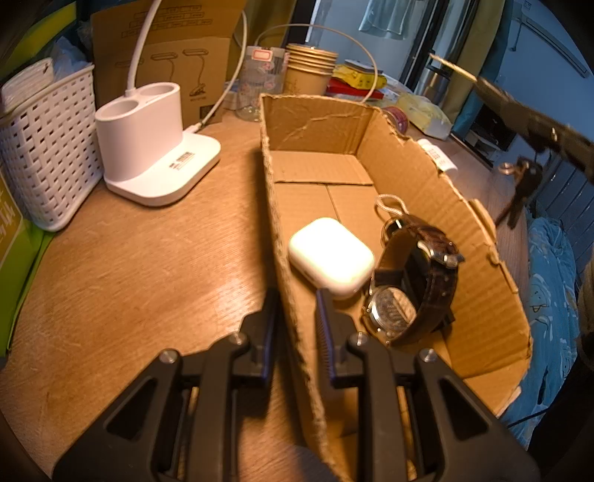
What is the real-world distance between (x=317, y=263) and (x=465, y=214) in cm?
10.6

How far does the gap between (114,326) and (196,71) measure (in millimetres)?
259

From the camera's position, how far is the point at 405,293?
13.6cm

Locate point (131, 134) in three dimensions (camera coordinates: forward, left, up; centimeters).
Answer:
(13.0, 12.6, 8.1)

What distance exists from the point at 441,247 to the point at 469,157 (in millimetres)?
540

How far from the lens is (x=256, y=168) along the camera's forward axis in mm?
209

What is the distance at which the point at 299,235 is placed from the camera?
0.14 meters

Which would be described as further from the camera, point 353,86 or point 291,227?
point 353,86

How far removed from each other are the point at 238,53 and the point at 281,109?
0.24 meters

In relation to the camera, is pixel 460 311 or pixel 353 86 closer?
pixel 460 311

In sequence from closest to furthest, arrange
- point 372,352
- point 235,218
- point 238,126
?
1. point 372,352
2. point 235,218
3. point 238,126

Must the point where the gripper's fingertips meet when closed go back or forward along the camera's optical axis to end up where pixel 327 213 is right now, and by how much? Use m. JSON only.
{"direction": "forward", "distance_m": 0.056}

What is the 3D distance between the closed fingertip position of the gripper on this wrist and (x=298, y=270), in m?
0.02

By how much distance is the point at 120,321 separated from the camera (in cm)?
10.0

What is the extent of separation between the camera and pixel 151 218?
15.1 centimetres

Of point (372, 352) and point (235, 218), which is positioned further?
point (235, 218)

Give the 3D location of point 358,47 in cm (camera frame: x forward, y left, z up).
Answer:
(169.9, -68.5, 202.3)

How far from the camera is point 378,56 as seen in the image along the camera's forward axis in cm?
145.3

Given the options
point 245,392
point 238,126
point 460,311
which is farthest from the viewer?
point 238,126

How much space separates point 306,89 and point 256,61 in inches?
3.32

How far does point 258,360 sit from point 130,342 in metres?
0.09

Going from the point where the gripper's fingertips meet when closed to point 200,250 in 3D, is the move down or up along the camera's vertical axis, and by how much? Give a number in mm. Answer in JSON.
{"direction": "up", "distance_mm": 27}

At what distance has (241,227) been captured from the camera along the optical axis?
0.16 metres

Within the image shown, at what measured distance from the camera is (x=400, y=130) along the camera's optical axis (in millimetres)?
286

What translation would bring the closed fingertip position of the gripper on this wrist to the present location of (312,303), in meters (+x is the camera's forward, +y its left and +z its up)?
(0.004, -0.011, -0.005)

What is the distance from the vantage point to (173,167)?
172mm

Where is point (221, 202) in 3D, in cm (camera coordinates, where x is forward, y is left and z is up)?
(17.4, 5.8, 2.9)
